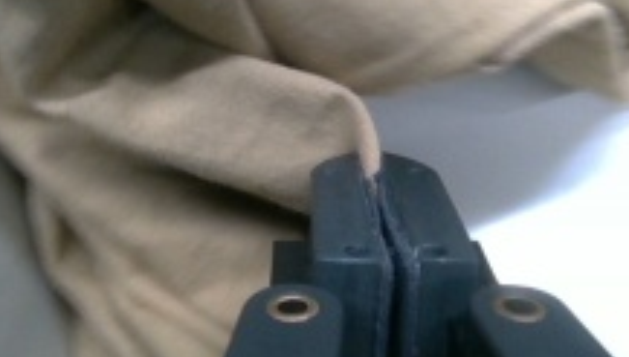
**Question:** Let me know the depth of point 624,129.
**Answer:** about 16.7 cm

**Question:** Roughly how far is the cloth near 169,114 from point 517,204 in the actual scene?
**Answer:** about 9.6 cm

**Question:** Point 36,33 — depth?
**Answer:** about 10.0 cm

